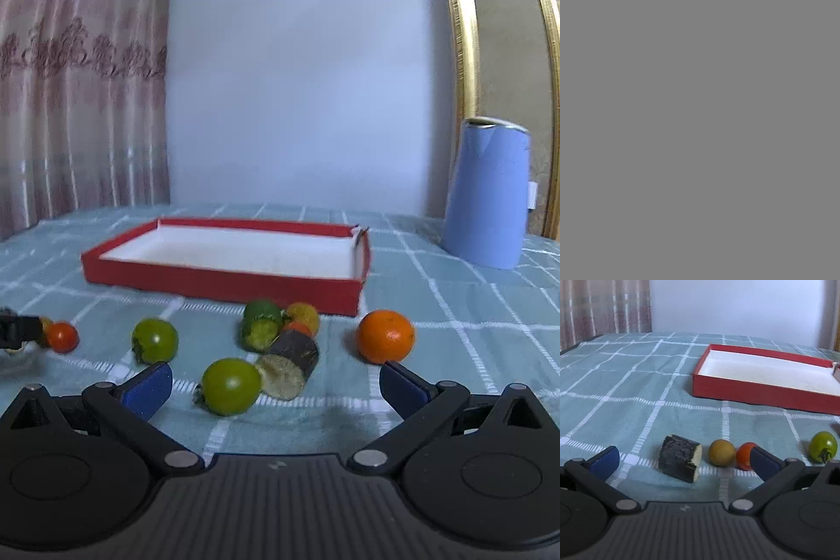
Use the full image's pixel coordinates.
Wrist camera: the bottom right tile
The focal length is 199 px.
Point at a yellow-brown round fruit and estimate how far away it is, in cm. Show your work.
Position in the image: (721, 452)
Opposite edges: (707, 452), (736, 454)
Apparent span = √((736 - 707)² + (454 - 452)²) = 29 px
True span ≈ 2.5 cm
Depth = focal length · true span / apparent span = 199 · 2.5 / 29 = 17.2 cm
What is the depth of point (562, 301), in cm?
72.7
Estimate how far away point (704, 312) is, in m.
1.14
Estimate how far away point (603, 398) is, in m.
0.28
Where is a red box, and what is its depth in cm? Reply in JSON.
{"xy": [778, 375], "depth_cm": 35.5}
